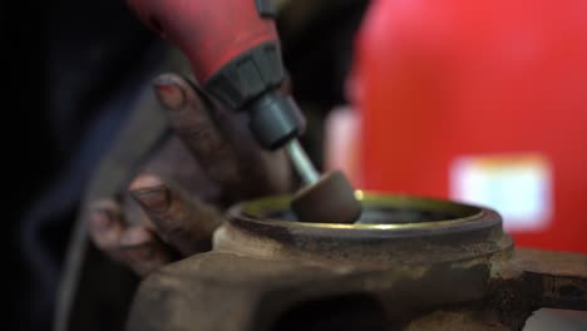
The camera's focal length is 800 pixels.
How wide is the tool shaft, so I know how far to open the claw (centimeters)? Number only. 0.5
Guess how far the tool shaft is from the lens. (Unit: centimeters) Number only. 26.4
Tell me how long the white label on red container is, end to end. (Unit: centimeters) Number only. 5.6
